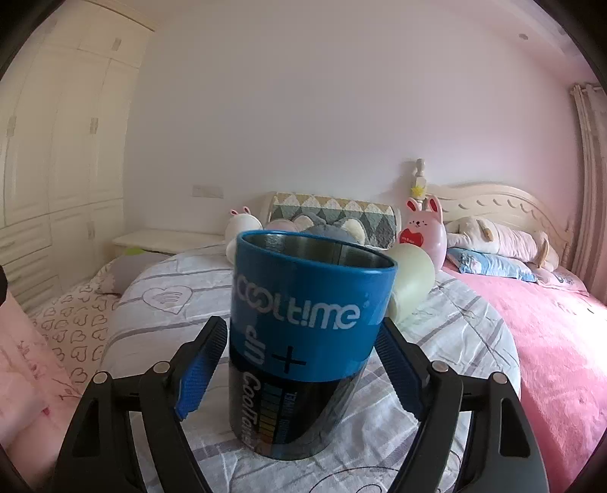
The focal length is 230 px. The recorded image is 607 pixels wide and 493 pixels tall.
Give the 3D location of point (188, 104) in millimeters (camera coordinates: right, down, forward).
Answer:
(-793, -1121, 1264)

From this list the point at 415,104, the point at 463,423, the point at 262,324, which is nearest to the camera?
the point at 262,324

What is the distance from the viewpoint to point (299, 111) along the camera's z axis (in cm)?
119.0

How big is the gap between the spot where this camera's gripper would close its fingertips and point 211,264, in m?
0.259

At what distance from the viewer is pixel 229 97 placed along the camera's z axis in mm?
1219

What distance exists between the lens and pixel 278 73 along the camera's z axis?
1.121 metres

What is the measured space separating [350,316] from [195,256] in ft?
1.198

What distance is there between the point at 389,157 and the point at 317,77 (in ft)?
2.178

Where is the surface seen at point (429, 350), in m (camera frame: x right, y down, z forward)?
(0.119, 0.082, 0.178)

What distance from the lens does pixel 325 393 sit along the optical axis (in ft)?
0.245

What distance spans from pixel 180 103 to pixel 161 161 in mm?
467

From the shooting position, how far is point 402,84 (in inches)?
39.80

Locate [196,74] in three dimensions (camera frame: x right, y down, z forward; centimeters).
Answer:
(-74.6, -135.7, 118.0)

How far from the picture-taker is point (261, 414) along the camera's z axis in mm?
78

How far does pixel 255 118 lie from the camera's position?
48.98 inches

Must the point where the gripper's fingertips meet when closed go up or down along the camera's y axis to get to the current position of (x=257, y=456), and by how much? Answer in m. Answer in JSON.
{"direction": "down", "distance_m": 0.069}

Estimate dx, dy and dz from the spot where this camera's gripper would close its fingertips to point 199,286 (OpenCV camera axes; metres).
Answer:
(-0.124, -0.004, 0.142)

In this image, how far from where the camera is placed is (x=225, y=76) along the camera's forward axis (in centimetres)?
117.0

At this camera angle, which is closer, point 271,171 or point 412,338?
point 412,338

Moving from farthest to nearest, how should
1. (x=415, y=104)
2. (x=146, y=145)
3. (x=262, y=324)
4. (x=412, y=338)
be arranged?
1. (x=146, y=145)
2. (x=415, y=104)
3. (x=412, y=338)
4. (x=262, y=324)

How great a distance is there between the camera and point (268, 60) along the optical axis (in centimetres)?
109.4

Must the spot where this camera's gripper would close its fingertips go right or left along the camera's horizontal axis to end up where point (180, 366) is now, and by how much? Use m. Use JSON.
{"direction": "left", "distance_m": 0.043}

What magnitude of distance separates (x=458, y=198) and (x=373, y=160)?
1.857 feet

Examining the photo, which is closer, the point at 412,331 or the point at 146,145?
the point at 412,331

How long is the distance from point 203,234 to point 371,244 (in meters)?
1.096

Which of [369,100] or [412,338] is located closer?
[412,338]

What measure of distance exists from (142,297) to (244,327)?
22.2 centimetres
